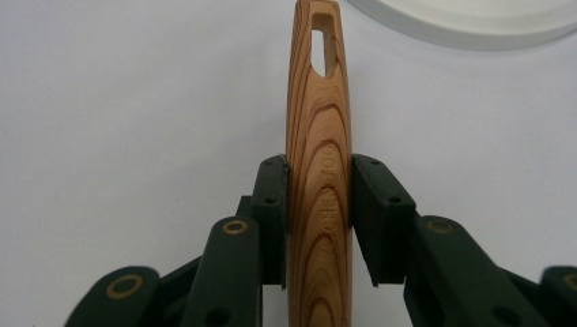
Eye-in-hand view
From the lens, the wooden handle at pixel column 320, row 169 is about 0.092 meters away.
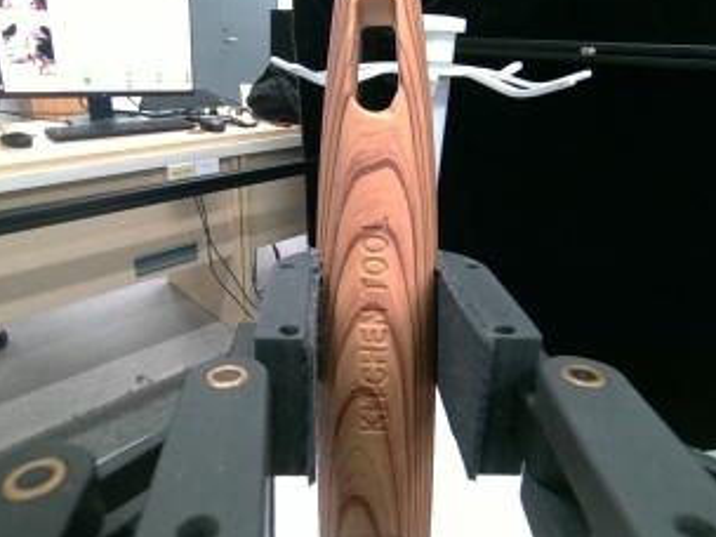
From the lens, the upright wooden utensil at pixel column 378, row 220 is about 0.092 meters away.
